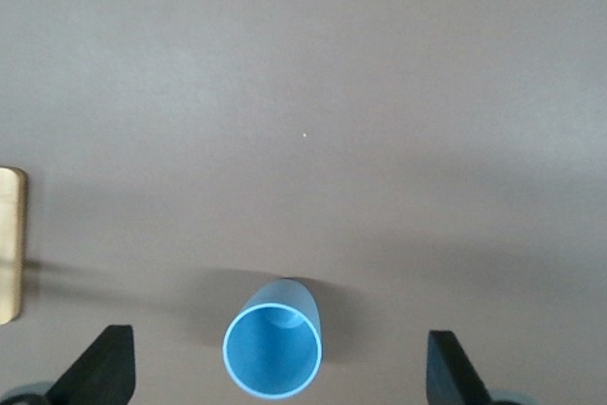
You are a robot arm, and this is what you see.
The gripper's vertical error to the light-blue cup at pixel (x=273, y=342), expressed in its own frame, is 5.1 in down.
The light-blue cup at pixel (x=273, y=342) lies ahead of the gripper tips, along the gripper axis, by 11.7 in.
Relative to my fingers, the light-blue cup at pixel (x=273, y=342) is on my left.
